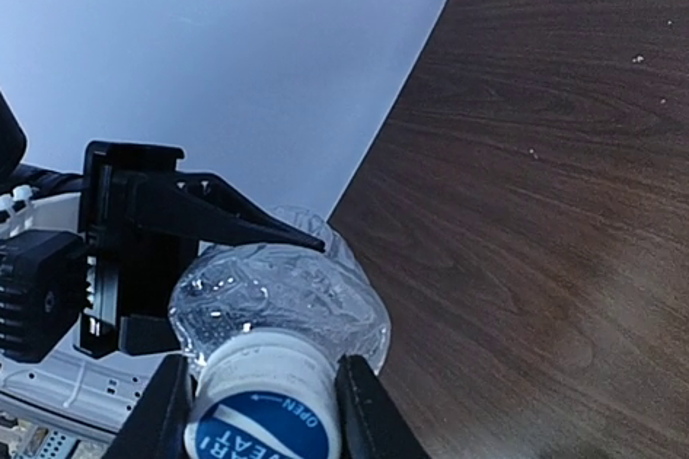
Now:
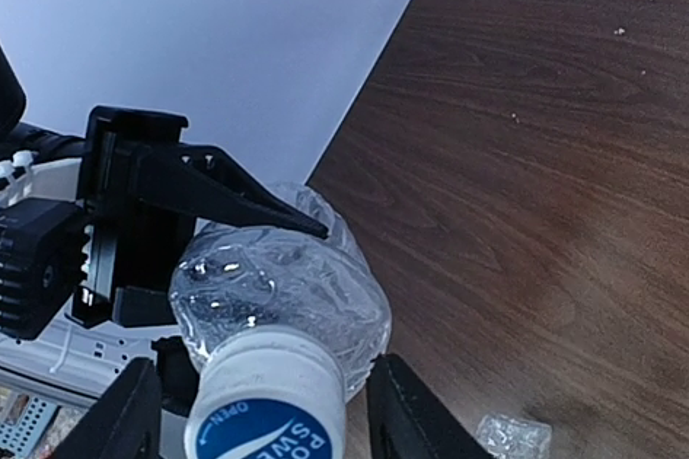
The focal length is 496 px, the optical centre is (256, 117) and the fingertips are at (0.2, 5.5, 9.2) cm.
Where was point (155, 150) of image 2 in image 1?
[150, 178]
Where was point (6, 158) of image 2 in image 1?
[6, 192]
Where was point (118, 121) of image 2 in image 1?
[113, 154]
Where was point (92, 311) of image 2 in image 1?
[100, 341]
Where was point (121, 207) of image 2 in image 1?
[121, 235]
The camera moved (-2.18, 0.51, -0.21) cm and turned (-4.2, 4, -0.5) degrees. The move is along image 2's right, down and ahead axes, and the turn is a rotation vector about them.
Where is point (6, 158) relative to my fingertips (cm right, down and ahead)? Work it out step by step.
Same point in image 1: (6, 192)
Lens distortion: too large to triangulate
Depth ~ 22.5 cm
Right of the camera ~ -12.5 cm
Down from the camera ~ 2.0 cm
From the fingertips = (right, down, depth) - fingertips = (-12.5, 2.0, 22.5) - (0.2, 5.5, 9.2) = (-12.7, -3.5, 13.3) cm
If I closed now, would that point be between the fingertips? no
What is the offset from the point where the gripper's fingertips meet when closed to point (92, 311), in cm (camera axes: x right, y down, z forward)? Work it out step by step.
Same point in image 1: (100, 341)
Lens distortion: too large to triangulate
Depth ~ 20.2 cm
Right of the camera ~ -7.3 cm
Down from the camera ~ 8.6 cm
From the fingertips = (right, down, depth) - fingertips = (-7.3, 8.6, 20.2) - (0.2, 5.5, 9.2) = (-7.5, 3.1, 11.0) cm
If I closed now, would that point be between the fingertips? no
